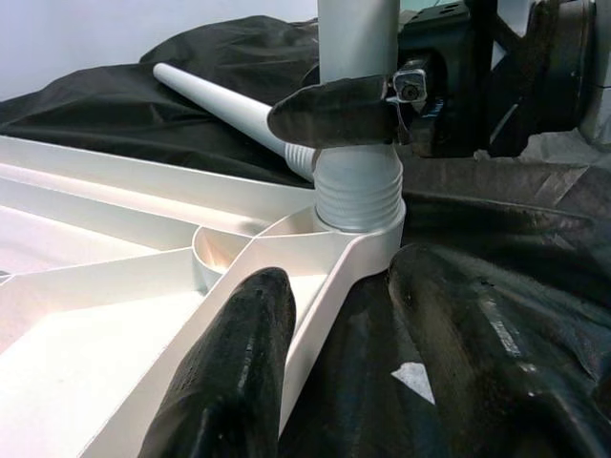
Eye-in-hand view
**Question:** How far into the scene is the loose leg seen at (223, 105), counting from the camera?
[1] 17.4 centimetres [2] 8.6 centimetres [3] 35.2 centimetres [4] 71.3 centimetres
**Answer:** 3

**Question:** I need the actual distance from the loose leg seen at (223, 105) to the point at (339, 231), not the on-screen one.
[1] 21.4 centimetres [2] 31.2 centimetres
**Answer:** 1

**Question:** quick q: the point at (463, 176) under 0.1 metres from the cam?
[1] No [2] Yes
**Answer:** 1

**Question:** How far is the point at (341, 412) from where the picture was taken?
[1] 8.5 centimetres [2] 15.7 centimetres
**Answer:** 2

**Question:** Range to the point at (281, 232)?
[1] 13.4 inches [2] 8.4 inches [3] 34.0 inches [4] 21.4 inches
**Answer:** 2

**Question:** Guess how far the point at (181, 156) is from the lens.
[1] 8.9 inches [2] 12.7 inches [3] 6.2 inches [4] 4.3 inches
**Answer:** 2

